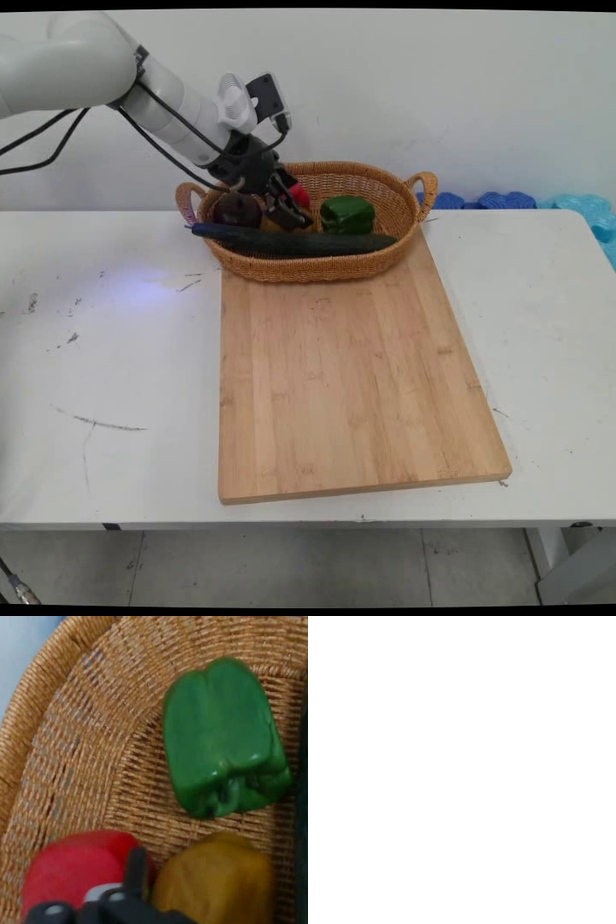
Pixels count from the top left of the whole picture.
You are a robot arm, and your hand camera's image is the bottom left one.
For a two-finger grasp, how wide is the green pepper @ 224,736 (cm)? Roughly 5.9 centimeters
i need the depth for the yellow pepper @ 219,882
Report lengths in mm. Roughly 231 millimeters
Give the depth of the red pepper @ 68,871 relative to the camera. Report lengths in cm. Roughly 23.7 centimeters
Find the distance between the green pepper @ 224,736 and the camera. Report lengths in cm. Roughly 24.8 centimeters
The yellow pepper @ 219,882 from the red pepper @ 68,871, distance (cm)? Roughly 7.4 centimeters
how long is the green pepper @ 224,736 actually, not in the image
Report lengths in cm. Roughly 8.6 centimeters
